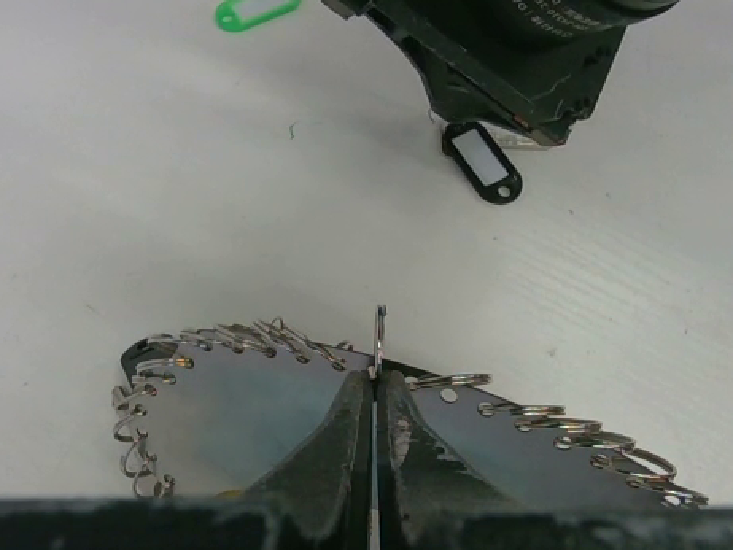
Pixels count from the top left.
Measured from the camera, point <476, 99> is 9.8 inches away.
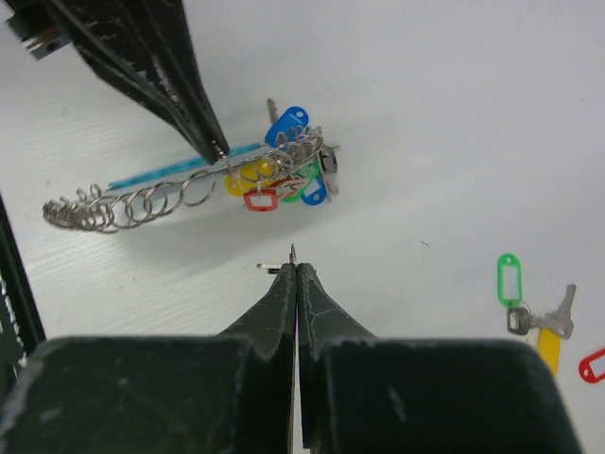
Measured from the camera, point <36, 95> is 11.5 inches away.
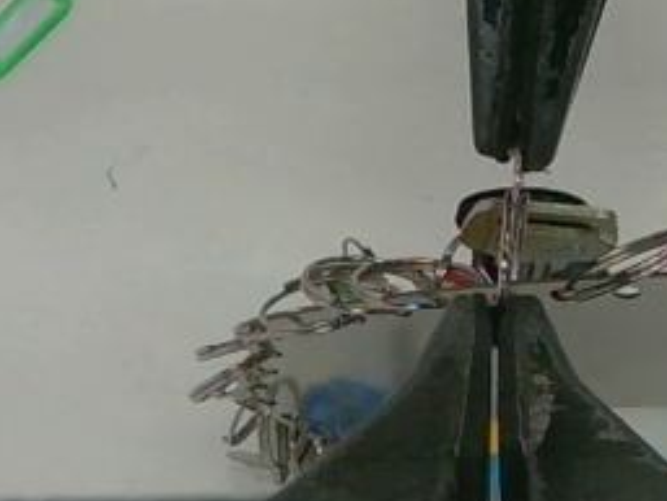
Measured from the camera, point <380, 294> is 6.2 inches away.
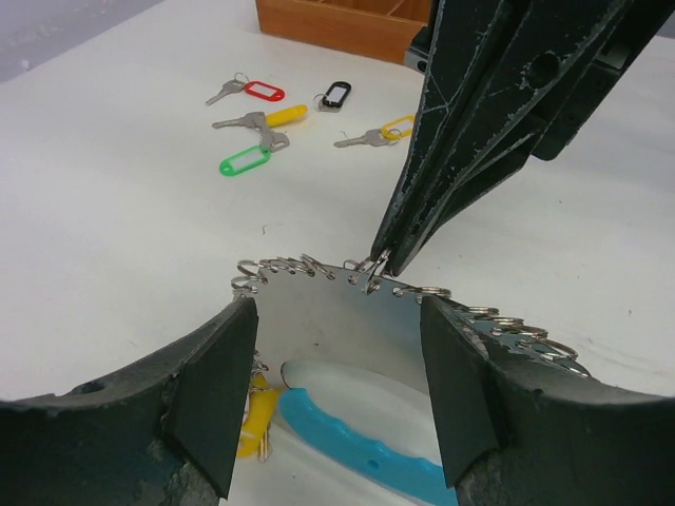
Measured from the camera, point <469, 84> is 4.8 inches away.
